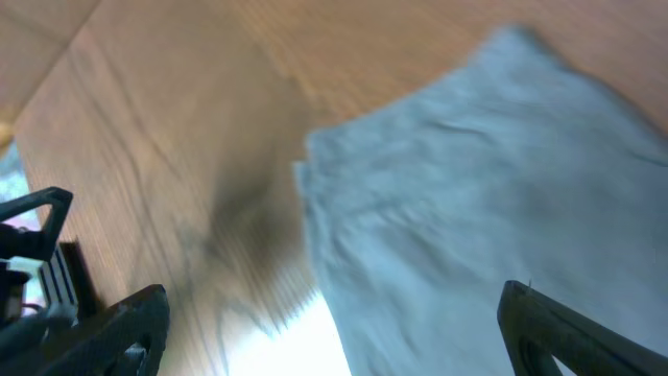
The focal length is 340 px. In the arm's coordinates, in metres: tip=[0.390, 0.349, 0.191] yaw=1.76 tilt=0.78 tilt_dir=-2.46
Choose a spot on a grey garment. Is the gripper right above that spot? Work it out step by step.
Grey garment: pixel (493, 184)
Going straight down, the gripper lands at: (436, 286)
Offset right in the picture ≈ 0.049 m
Offset up in the picture ≈ 0.078 m
Picture right, in the arm's axes = (cos(yaw), sin(yaw)) = (cos(1.76), sin(1.76)) = (-0.188, 0.982)
Picture up, in the arm's axes = (-sin(yaw), cos(yaw)) = (-0.982, -0.188)
Move = offset right · picture right + offset up · picture up = 0.049 · (-0.188, 0.982) + 0.078 · (-0.982, -0.188) = (-0.086, 0.033) m
New position = tip + move = (0.390, 0.349) + (-0.086, 0.033) = (0.304, 0.382) m
Distance to move = √((-0.086)² + 0.033²) = 0.092 m
Lined up (within 0.02 m)? 0.092 ≥ 0.02, so no
